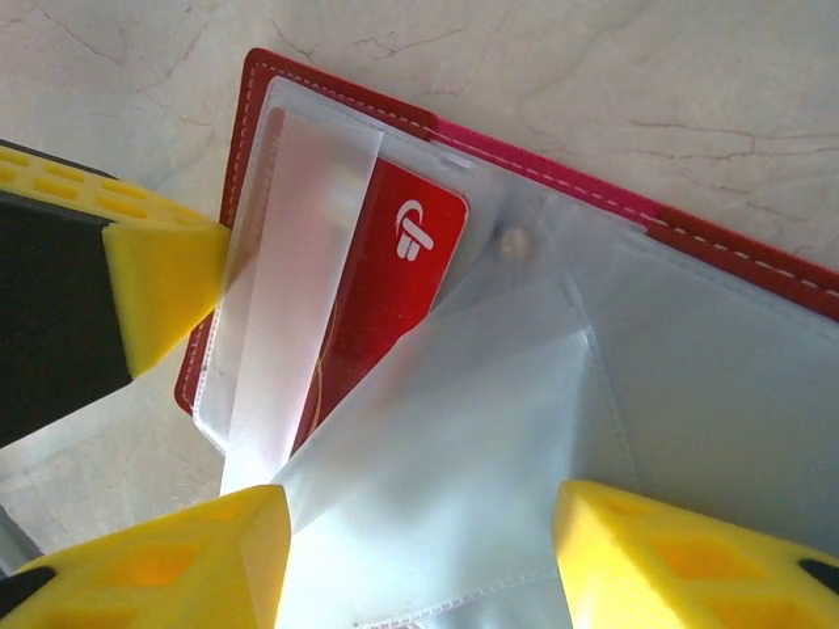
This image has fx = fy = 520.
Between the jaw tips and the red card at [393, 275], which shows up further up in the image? the red card at [393, 275]
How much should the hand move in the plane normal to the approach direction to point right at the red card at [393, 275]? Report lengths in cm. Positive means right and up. [-1, 3]
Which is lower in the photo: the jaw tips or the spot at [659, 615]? the spot at [659, 615]
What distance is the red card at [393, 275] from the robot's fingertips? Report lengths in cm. 5
